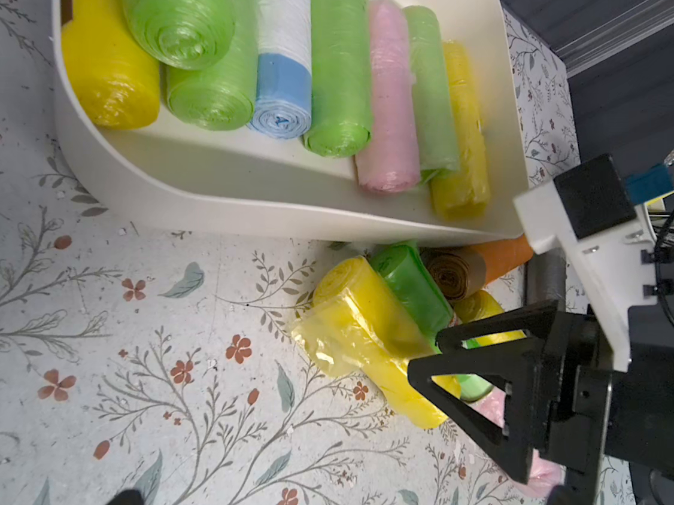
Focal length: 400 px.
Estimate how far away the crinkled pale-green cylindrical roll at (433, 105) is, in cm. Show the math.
True size ≈ 14.0 cm
Edge pixels: (422, 6), (441, 172)
Apparent size = √((441 − 422)² + (172 − 6)²) = 167 px
Distance = focal length × true size ÷ apparent size = 400 × 14.0 ÷ 167 = 33.5 cm
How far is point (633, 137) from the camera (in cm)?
67.5
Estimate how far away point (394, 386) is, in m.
0.286
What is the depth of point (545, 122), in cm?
62.0
